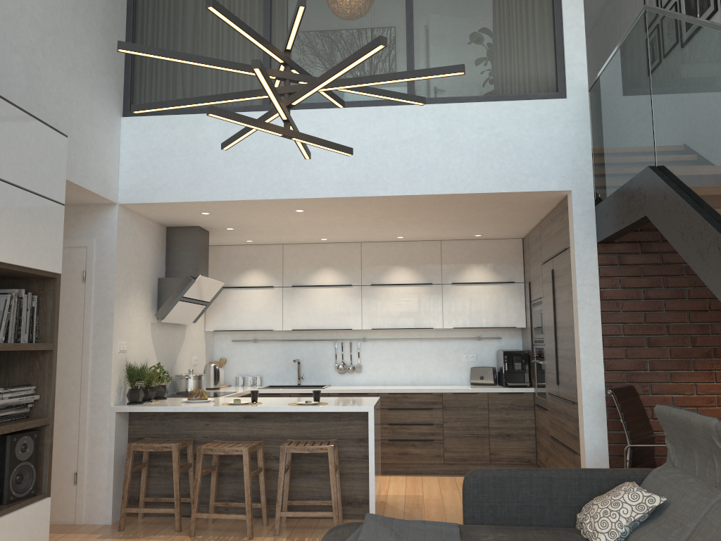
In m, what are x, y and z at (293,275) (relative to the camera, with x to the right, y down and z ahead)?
(-0.72, 0.05, 6.80)

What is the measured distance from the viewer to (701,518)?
8.01 ft

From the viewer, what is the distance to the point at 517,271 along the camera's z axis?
6597 millimetres

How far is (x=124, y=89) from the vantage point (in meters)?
5.00

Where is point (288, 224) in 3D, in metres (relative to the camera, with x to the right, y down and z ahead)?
(-0.67, -0.43, 5.76)

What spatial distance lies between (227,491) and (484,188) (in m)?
3.00

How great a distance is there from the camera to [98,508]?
4.60 m

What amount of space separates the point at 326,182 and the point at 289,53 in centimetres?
261

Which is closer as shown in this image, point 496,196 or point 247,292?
point 496,196

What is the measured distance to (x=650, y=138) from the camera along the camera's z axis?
11.7ft

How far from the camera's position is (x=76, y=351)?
475 centimetres

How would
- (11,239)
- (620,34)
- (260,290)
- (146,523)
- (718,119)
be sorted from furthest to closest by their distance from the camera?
(620,34) → (260,290) → (146,523) → (11,239) → (718,119)

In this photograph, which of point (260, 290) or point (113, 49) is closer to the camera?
point (113, 49)

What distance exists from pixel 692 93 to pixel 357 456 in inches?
128

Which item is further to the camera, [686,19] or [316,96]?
[316,96]

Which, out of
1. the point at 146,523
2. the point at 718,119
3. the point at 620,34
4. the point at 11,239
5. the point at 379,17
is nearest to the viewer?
the point at 718,119

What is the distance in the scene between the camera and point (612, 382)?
439 centimetres

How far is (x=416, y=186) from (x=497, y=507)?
2406 mm

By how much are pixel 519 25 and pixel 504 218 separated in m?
1.62

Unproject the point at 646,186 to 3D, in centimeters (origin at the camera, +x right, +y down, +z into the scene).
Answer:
(162, -48, 354)

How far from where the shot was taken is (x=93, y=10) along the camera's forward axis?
454cm

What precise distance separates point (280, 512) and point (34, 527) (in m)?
1.61

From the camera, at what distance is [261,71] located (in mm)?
1716
